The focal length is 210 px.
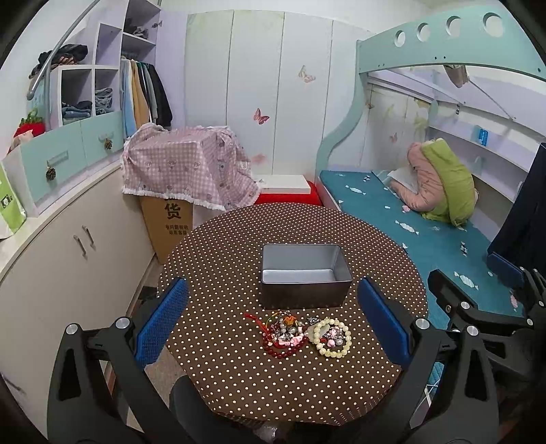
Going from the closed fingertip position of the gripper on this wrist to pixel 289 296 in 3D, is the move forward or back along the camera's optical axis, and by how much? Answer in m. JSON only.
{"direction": "forward", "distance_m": 0.183}

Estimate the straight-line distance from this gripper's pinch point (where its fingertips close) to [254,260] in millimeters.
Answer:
312

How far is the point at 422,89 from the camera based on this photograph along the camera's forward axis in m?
1.309

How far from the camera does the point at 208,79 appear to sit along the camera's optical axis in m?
1.318

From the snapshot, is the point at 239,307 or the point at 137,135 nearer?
the point at 239,307

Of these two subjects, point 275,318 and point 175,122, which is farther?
point 175,122

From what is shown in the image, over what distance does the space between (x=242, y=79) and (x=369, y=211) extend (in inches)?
52.85

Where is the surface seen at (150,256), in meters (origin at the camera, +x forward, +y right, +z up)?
(1.246, -0.842, -0.248)

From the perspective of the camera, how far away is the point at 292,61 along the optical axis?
1.289m

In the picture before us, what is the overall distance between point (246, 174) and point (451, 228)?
1564mm

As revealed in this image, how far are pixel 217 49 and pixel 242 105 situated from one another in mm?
545

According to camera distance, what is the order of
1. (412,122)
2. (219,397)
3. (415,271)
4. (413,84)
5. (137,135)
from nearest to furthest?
(219,397) < (415,271) < (137,135) < (413,84) < (412,122)

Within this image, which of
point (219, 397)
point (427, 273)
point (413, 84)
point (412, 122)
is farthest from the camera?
point (412, 122)

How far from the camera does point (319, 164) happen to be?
5.732 ft

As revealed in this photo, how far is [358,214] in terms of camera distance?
118.6cm

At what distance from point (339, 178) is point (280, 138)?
22.94 inches

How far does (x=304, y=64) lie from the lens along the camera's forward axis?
1.304 m

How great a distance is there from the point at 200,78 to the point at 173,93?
24.5cm

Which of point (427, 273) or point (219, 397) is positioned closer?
point (219, 397)

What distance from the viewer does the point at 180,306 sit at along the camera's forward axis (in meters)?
0.098

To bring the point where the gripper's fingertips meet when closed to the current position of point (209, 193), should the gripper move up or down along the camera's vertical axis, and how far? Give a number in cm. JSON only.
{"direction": "up", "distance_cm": 16.9}

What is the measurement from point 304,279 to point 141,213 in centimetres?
115.6

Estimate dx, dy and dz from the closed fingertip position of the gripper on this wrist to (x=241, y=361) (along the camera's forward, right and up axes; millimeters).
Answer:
(118, -45, -166)

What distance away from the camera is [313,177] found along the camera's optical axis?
1.836 metres

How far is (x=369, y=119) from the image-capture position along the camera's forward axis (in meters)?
1.543

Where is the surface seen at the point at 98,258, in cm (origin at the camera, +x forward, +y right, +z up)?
(71.2, -81.4, -17.6)

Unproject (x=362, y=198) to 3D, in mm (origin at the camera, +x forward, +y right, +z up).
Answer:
(1364, 624, 150)
